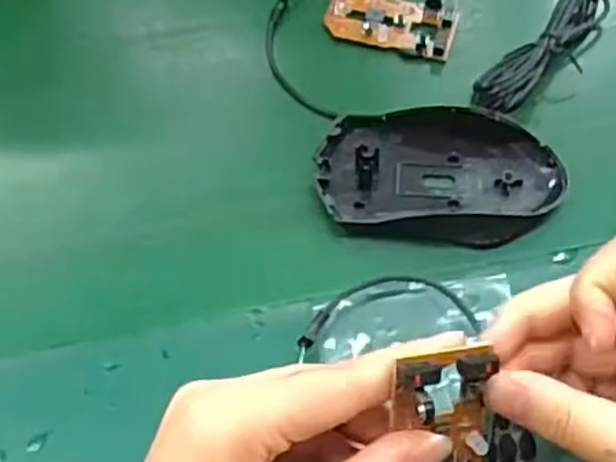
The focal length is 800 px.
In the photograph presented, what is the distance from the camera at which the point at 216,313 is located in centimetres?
34.5

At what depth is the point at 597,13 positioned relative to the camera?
16.92 inches

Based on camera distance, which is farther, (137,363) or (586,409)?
(137,363)

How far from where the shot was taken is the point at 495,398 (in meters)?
0.264

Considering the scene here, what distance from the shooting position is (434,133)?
15.18 inches

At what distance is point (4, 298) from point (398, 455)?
0.616 ft

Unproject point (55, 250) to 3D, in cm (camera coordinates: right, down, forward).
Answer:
(-10.9, 0.8, 36.3)

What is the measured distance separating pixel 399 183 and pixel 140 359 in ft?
0.463

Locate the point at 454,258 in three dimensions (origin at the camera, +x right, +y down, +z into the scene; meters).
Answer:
(0.066, 0.012, 0.357)

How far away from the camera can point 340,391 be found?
24.9 centimetres

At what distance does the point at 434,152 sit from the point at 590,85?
11.0 cm

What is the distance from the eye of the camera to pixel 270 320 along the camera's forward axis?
342 millimetres

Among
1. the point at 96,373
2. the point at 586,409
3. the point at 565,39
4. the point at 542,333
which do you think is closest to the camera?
the point at 586,409

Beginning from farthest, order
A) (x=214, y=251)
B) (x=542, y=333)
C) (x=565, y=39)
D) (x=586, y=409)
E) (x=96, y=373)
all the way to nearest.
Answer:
(x=565, y=39)
(x=214, y=251)
(x=96, y=373)
(x=542, y=333)
(x=586, y=409)

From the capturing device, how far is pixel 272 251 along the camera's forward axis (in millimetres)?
366

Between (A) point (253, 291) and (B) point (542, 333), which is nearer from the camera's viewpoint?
(B) point (542, 333)

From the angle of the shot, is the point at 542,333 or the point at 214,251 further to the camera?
the point at 214,251

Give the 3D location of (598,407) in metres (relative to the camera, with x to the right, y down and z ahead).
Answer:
(0.092, 0.056, 0.247)

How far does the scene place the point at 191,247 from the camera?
0.366 meters

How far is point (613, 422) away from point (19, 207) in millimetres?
272

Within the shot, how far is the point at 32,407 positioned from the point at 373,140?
188 millimetres

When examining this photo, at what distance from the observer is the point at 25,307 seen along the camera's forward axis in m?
0.347

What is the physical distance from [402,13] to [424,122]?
3.24 inches
